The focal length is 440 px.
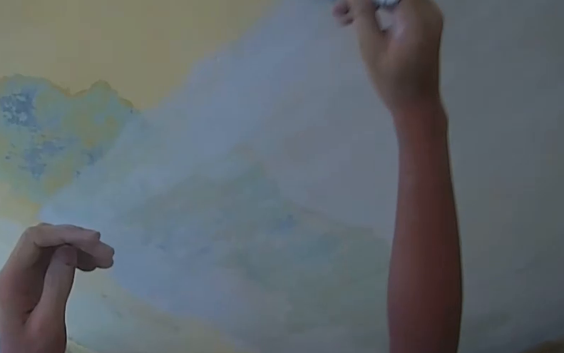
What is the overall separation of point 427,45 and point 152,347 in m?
1.287

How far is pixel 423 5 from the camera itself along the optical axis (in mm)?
303

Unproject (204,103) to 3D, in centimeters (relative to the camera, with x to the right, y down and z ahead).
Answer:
(-10.6, -10.2, 59.7)

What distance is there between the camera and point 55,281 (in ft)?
0.961

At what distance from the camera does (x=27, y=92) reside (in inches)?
22.87

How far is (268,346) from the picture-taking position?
1.252 meters

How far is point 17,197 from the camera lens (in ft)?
2.568

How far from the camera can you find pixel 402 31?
1.024 feet

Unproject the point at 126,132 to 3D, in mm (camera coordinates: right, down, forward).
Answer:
(-239, -68, 642)

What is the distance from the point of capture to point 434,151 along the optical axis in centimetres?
37.5

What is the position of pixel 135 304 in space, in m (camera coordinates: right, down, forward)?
(-0.382, 0.354, 1.108)

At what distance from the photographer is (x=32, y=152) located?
680mm

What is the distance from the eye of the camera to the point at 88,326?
1270mm
